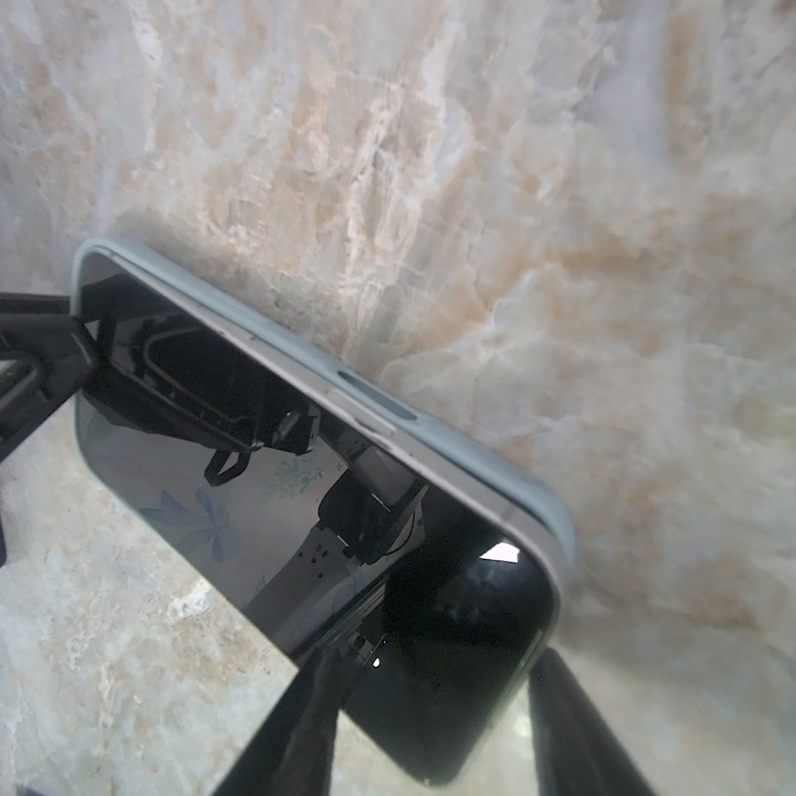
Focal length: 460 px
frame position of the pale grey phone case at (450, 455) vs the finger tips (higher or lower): higher
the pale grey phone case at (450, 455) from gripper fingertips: 4.2cm
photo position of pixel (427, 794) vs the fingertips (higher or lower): lower
